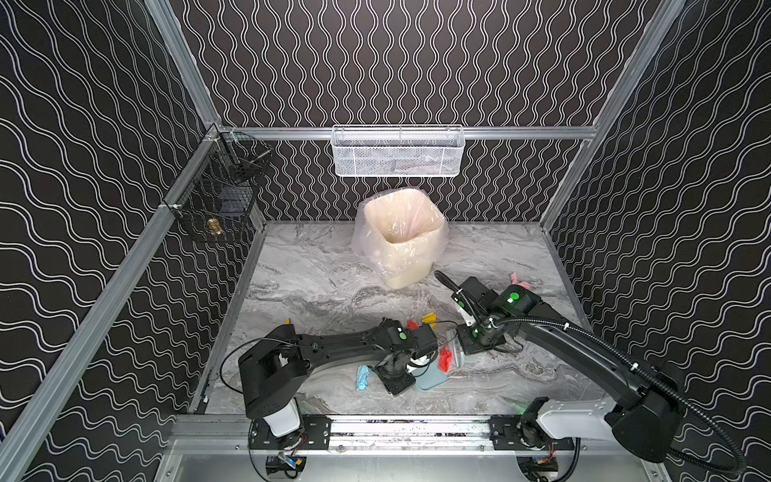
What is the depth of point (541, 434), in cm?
65.9
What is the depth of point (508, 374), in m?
0.857
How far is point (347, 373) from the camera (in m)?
0.862
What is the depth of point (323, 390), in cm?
83.4
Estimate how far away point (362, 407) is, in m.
0.805
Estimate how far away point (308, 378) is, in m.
0.464
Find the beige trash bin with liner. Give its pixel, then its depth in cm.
(400, 233), 99.8 cm
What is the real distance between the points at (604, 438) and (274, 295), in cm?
93.1
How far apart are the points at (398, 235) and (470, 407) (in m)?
0.545
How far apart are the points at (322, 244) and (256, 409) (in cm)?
77.3
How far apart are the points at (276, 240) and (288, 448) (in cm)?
73.2
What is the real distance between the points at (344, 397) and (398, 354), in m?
0.344
